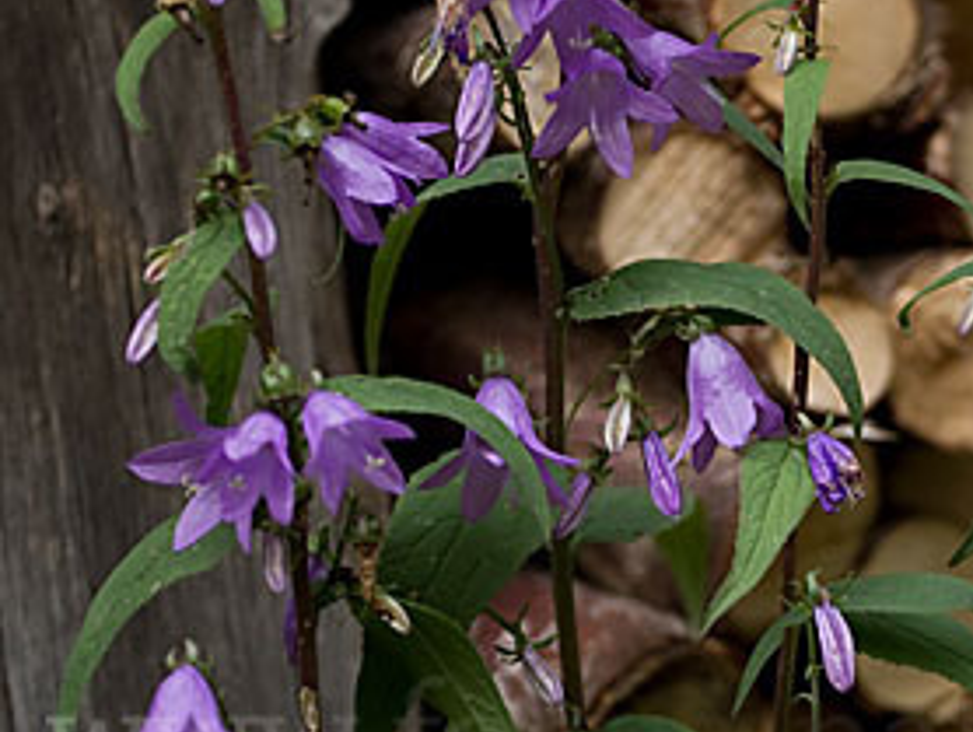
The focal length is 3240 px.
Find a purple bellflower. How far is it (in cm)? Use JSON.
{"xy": [225, 474], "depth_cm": 61.1}
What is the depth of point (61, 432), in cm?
81.8
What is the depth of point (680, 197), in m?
0.868
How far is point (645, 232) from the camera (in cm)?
86.9
